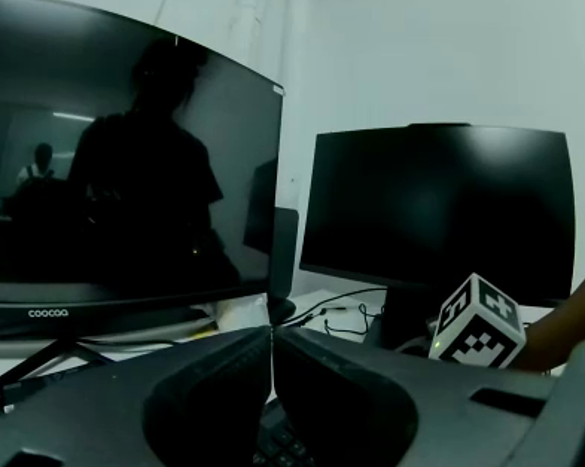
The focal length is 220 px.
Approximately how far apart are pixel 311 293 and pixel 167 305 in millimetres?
524

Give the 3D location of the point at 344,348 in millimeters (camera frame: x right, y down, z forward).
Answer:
(19, 42, 77)

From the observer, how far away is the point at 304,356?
8.1 centimetres

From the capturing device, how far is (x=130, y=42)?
0.173m

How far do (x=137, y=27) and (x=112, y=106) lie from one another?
0.115m

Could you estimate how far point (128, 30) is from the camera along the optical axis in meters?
0.167

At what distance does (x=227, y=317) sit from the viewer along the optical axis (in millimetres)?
356

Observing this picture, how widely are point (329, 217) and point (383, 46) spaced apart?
2.003 feet

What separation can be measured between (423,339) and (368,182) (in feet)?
1.004

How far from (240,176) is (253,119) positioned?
0.094 meters

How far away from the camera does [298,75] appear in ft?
2.046

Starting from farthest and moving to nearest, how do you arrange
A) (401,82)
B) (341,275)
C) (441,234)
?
1. (401,82)
2. (341,275)
3. (441,234)

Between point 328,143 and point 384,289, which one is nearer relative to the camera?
point 328,143

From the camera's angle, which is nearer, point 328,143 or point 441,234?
point 441,234

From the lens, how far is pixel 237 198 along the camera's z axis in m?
0.316

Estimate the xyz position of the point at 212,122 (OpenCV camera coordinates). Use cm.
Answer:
(-10.7, -15.1, 27.1)

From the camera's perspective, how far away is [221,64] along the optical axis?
265mm

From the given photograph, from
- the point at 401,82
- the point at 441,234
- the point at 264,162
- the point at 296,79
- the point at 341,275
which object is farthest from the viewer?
the point at 296,79

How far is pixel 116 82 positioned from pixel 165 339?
38.5 cm

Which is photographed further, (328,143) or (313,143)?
(313,143)

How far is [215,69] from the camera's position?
0.260 m

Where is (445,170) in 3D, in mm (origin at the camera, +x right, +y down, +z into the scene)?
(292, -116, 380)

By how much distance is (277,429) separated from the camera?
185mm
